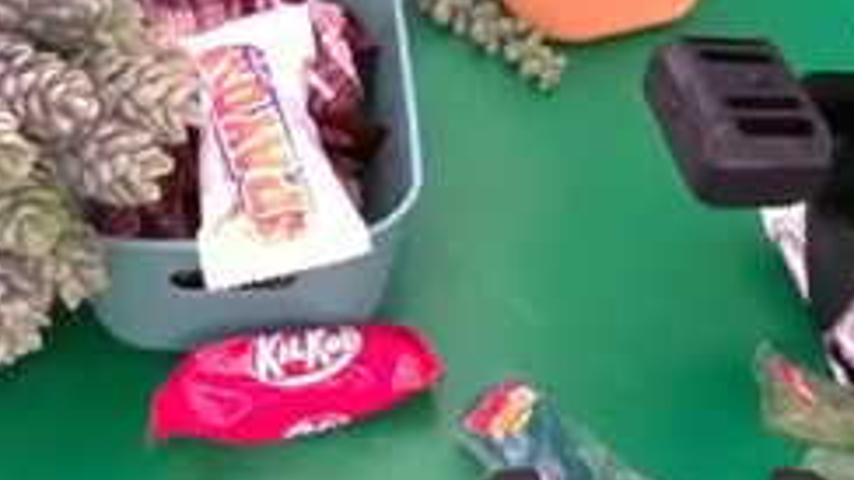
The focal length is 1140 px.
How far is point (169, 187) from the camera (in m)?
0.32
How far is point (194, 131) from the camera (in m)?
0.32
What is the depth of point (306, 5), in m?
0.36
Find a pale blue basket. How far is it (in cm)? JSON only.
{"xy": [159, 310], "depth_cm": 31.5}
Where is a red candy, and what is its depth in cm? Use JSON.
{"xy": [267, 387], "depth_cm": 31.1}
